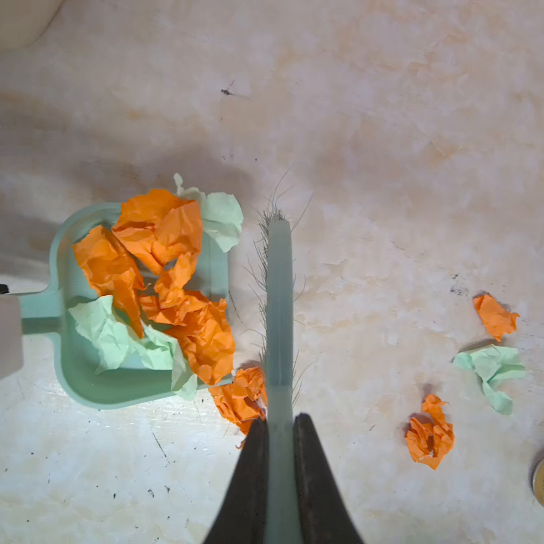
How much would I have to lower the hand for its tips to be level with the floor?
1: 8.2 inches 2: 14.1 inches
1

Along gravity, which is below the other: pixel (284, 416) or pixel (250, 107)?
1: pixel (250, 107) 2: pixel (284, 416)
1

